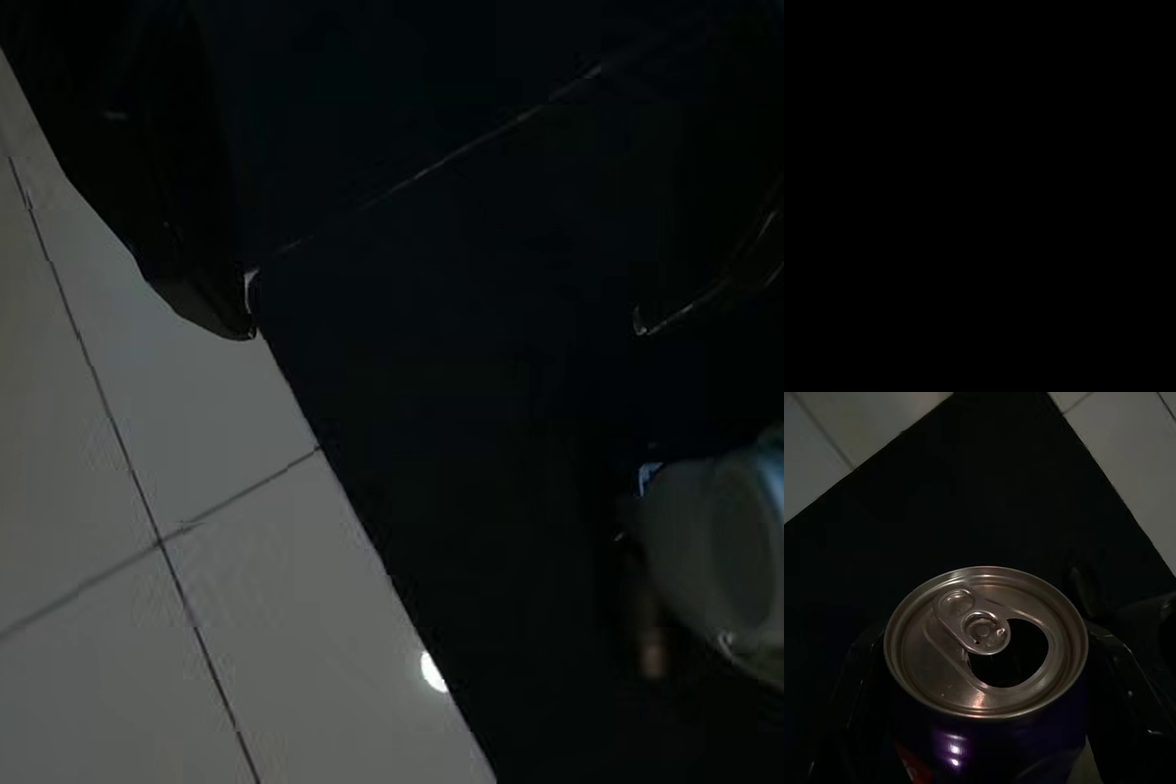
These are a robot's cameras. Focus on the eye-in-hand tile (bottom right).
**Question:** How far away from the viewer does the dark blue drink can at pixel column 985, row 660 sit, in inches?
**Answer:** about 3.0 inches

**Question:** Is the camera more than 1.7 inches away from point column 972, row 592? Write 1 for yes and 0 for no.
**Answer:** 1

**Question:** How much distance separates the camera from point column 953, row 668, in inches?
**Answer:** about 2.9 inches

**Question:** What distance is point column 875, row 637 from the camera at, in inches?
**Answer:** about 3.1 inches

**Question:** Give me the range from the camera to point column 940, row 720. Give it in inches.
**Answer:** about 2.6 inches

**Question:** Point column 935, row 679 to the dark blue drink can at pixel column 985, row 660, how far, in inches?
**Answer:** about 0.5 inches

**Question:** How far is point column 875, row 637 away from point column 953, row 668, in inches?
**Answer:** about 0.9 inches

